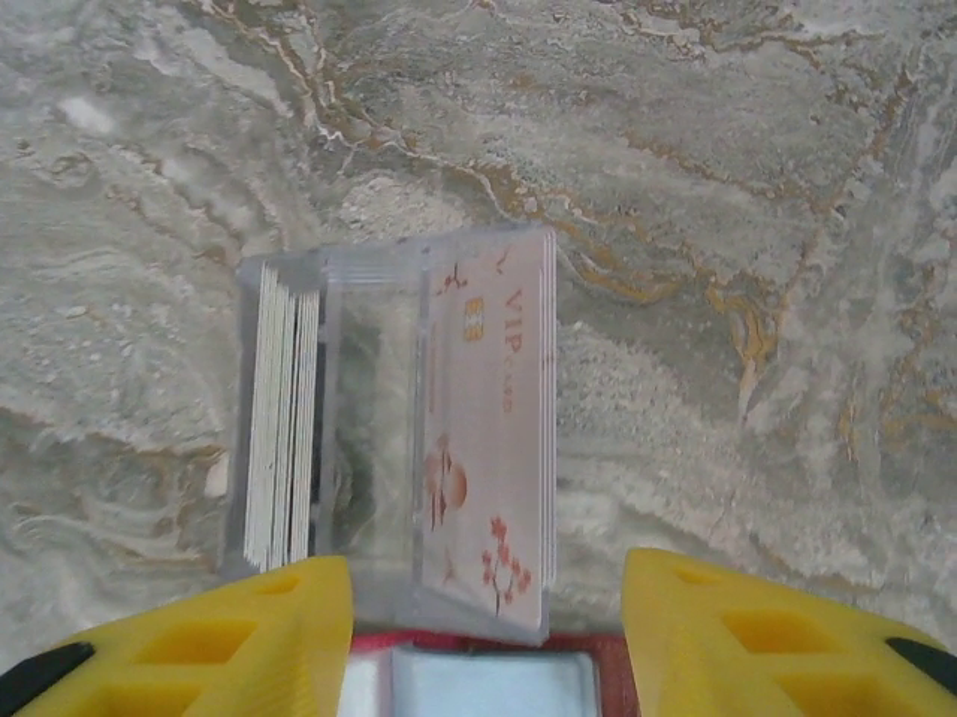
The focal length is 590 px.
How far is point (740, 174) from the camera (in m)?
0.202
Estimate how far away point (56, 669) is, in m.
0.060
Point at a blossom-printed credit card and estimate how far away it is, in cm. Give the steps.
Pixel: (486, 523)
Edges: (487, 253), (487, 611)
Apparent span = 611 - 253 = 358 px
True span ≈ 9.4 cm
Depth = focal length × true span / apparent span = 590 × 9.4 / 358 = 15.5 cm
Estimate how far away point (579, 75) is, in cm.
21.8
